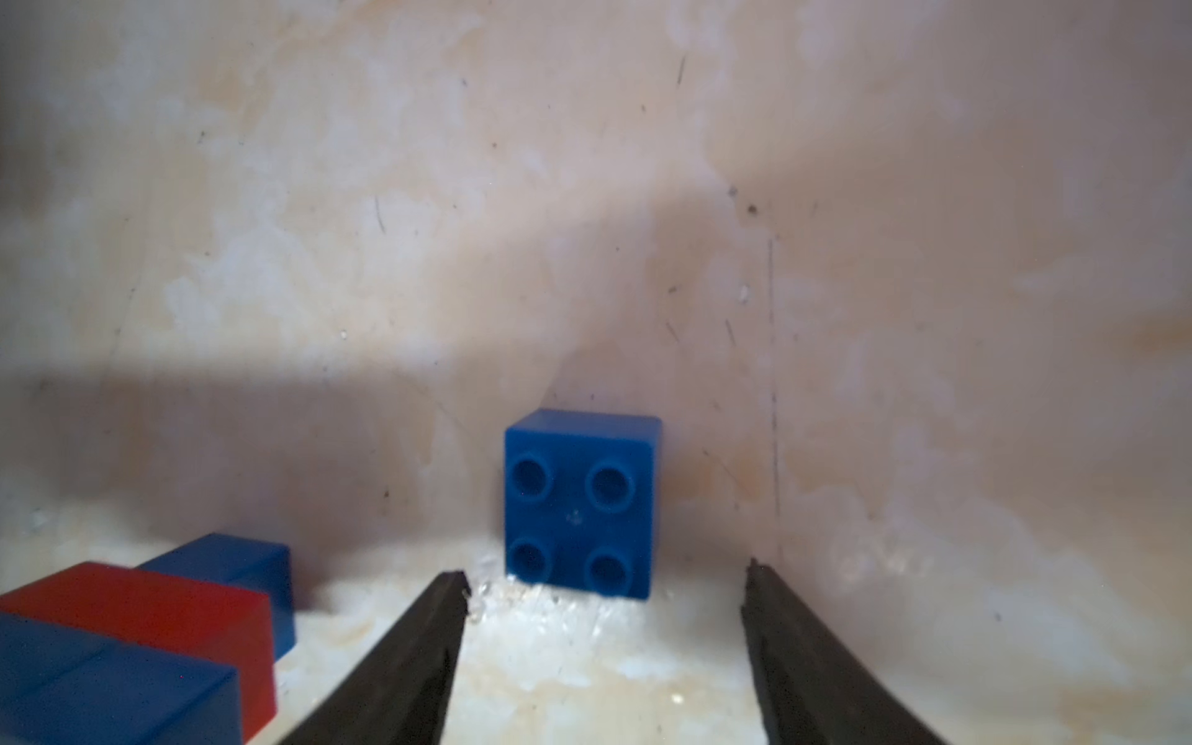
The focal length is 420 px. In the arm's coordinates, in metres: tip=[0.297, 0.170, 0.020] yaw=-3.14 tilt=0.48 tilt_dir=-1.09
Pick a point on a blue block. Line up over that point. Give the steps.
Blue block: at (581, 461)
Spot straight below the gripper: (615, 571)
Offset right in the picture ≈ -0.003 m
Offset up in the picture ≈ 0.033 m
Picture right, in the arm's axes = (cos(yaw), sin(yaw)) = (cos(-3.14), sin(-3.14)) = (-1.000, -0.002)
Picture up, in the arm's axes = (-sin(yaw), cos(yaw)) = (0.002, -1.000)
Move = offset right · picture right + offset up · picture up = -0.003 · (-1.000, -0.002) + 0.033 · (0.002, -1.000) = (0.003, -0.033) m
Target = tip + move = (0.297, 0.170) + (0.003, -0.033) = (0.300, 0.137) m
Length of the move = √(0.003² + (-0.033)²) = 0.033 m
Lined up to begin with (within 0.02 m)? 0.033 ≥ 0.02, so no
